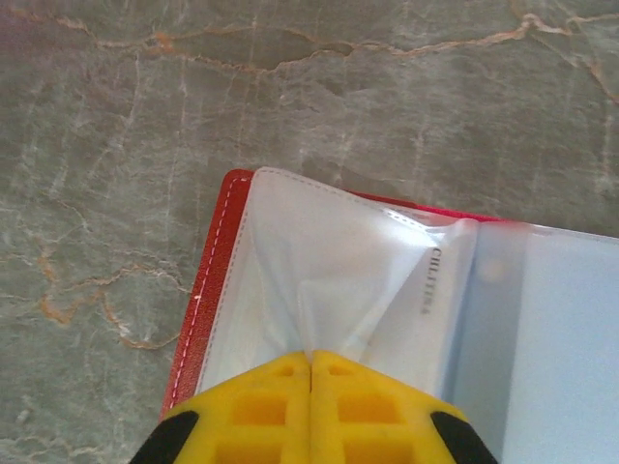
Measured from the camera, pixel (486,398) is 90 mm away.
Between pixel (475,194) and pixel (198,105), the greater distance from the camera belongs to pixel (198,105).
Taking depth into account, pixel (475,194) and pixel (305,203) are 49 mm apart.
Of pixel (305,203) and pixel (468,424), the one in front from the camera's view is pixel (468,424).
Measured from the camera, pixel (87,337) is 122 mm away.
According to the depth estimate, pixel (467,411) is 91 mm from the camera.
